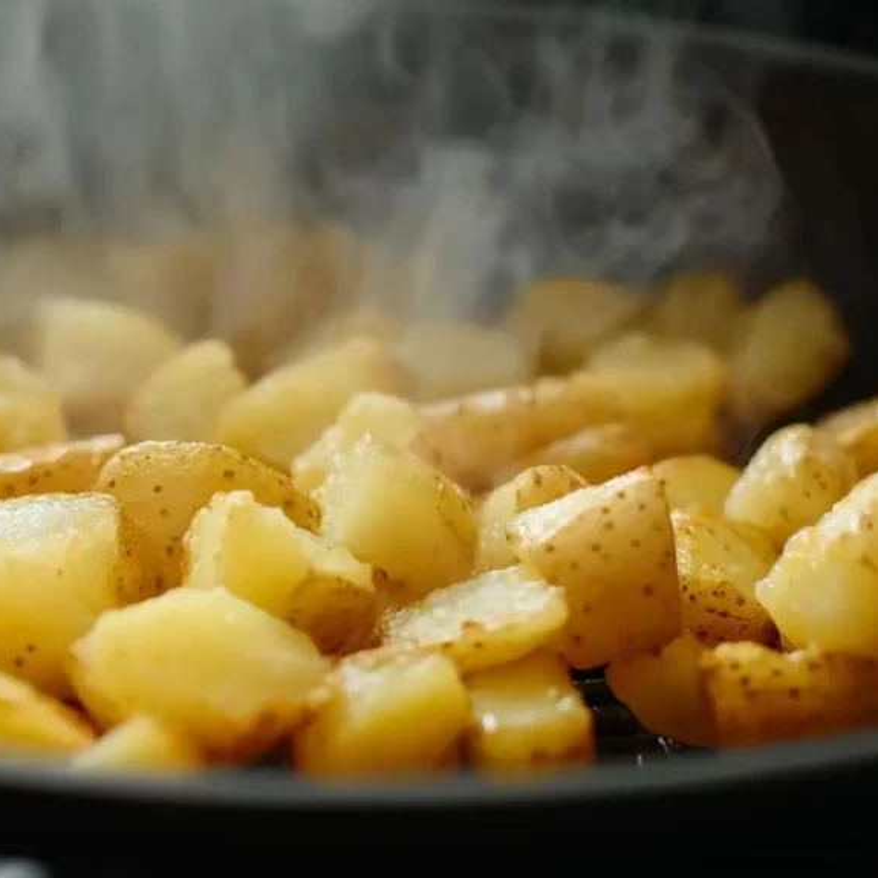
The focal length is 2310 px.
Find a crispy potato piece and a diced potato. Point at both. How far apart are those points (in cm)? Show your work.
Crispy potato piece: at (201, 670), depth ≈ 28.1 cm
Diced potato: at (6, 586), depth ≈ 30.5 cm
Difference in the image plane ≈ 2.7 cm
Depth difference = 30.5 - 28.1 = 2.4 cm
Total distance = √(difference in the image plane² + depth difference²) = √(2.7² + 2.4²) = 3.6 cm
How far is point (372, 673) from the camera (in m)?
0.29
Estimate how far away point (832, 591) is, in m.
0.31
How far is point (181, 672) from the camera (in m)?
0.28
